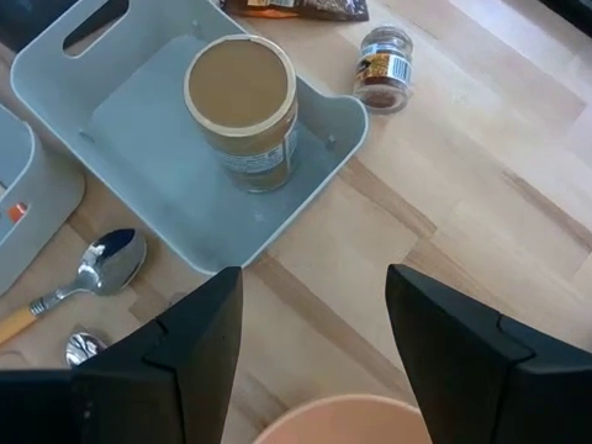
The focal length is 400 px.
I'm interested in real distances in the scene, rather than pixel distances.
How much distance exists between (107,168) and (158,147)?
42 millimetres

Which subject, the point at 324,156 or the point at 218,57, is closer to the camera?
the point at 218,57

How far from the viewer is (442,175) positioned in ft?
1.036

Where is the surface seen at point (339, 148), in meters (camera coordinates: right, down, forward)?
(0.031, -0.053, 0.292)

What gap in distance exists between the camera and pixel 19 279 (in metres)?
0.292

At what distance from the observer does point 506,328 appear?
6.9 centimetres

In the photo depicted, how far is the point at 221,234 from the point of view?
0.300 m

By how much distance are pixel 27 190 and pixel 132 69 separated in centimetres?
13.2

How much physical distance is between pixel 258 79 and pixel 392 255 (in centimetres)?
16.6

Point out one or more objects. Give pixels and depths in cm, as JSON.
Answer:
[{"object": "brown-lidded cup", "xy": [242, 110], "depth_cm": 20.3}, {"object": "small spice jar", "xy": [385, 68], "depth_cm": 28.8}]

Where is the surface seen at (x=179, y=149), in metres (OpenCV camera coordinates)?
(-0.092, -0.057, 0.312)

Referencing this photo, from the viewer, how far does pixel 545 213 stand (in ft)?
1.022

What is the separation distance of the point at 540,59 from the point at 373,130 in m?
0.157

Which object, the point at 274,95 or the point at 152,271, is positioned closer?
the point at 274,95

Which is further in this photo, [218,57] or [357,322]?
[357,322]

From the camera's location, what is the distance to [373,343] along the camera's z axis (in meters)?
0.290

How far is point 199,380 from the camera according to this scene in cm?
6.7

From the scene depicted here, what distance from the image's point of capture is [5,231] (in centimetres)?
24.3
